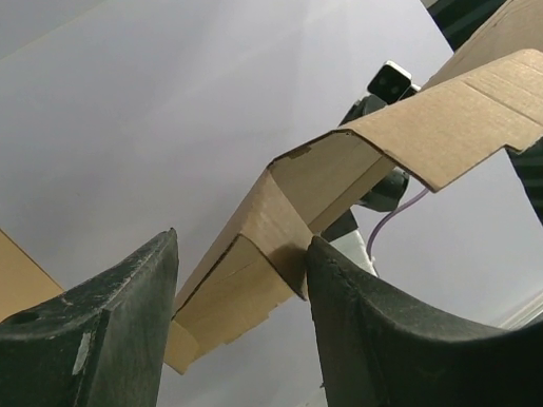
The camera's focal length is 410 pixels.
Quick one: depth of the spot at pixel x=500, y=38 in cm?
about 29.8cm
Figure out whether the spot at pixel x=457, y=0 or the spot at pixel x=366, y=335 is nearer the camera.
the spot at pixel x=366, y=335
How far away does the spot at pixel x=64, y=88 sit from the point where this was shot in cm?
about 78.1cm
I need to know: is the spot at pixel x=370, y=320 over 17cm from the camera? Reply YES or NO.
NO
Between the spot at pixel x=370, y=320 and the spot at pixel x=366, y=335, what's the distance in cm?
about 0.3cm
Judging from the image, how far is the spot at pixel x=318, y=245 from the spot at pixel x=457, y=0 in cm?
about 259.8cm
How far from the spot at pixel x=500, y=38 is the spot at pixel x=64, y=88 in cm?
about 75.5cm
